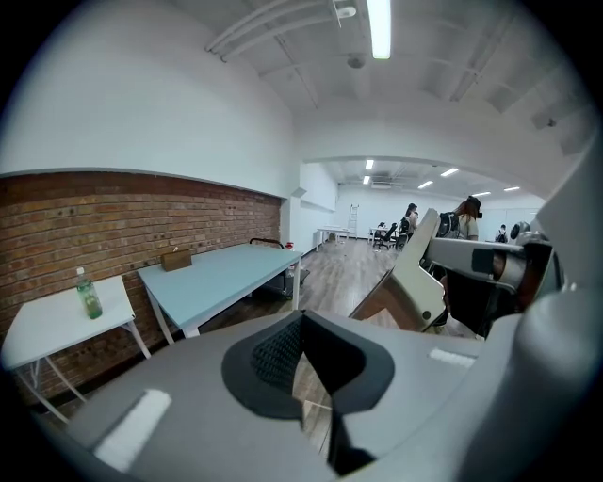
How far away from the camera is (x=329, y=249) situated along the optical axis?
4.73m

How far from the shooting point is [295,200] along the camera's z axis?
97.65 inches

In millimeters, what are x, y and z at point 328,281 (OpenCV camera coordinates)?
(496, 715, 2381)

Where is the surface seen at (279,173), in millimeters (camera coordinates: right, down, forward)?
(-307, -1003, 2015)

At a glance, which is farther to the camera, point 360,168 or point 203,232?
point 360,168

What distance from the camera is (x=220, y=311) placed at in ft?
1.74

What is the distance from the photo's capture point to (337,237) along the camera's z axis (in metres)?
6.07

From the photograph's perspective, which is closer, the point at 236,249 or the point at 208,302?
the point at 208,302

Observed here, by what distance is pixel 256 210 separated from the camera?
6.057 ft

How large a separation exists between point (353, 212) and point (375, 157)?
4.70 metres

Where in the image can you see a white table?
(53, 329)

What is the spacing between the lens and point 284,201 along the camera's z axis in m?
2.37

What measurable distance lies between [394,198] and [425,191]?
1576 mm

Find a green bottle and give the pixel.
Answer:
(89, 294)

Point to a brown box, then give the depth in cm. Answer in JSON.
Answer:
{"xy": [175, 260], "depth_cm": 75.0}

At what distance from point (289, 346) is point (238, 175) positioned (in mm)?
1557

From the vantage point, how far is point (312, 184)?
3.28 metres

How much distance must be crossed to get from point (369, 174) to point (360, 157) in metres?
4.13

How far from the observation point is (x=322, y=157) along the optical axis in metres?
2.13

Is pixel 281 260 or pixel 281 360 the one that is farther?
pixel 281 260

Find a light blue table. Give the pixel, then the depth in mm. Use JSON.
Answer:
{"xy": [218, 278], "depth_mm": 733}
